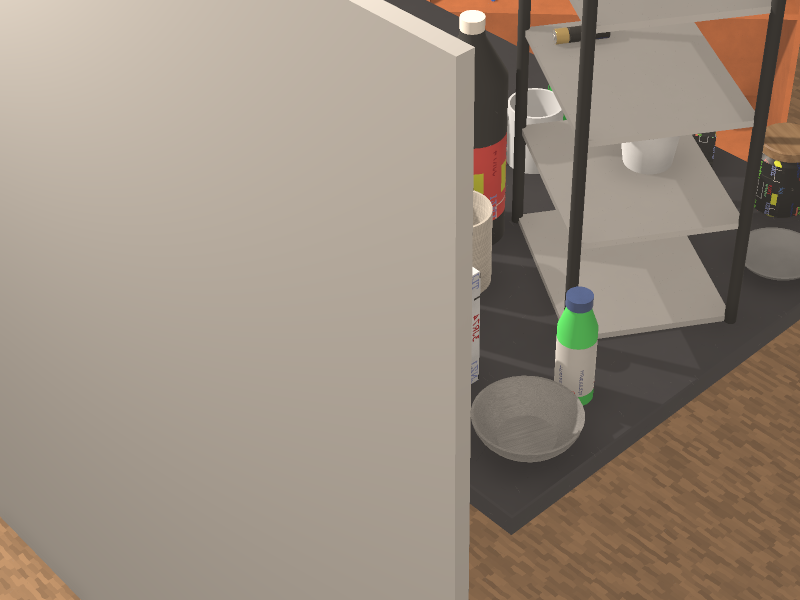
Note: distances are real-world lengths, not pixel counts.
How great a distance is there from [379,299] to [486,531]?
1.387 meters

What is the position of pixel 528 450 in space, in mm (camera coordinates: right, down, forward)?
(140, 164, 1663)

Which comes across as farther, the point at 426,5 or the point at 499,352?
the point at 426,5

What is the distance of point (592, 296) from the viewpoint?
164.3 cm

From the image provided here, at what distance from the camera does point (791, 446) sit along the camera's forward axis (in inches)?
112.96

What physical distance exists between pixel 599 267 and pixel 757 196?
24.7 cm

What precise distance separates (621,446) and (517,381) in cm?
13.6

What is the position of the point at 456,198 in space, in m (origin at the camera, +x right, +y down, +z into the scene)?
(0.046, -0.083, 1.246)

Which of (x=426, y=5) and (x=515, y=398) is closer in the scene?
(x=515, y=398)

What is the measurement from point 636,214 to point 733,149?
1374 mm

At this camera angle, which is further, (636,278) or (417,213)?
(636,278)

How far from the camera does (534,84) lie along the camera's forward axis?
2248 millimetres

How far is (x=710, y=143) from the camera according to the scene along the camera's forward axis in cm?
202.5

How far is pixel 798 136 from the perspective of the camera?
1946 millimetres

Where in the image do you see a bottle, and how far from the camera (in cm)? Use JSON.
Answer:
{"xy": [577, 344], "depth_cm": 166.0}

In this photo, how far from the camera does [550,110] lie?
2.081 metres

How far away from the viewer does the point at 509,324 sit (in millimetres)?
1832

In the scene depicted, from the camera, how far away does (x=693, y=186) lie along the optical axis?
179.2 cm
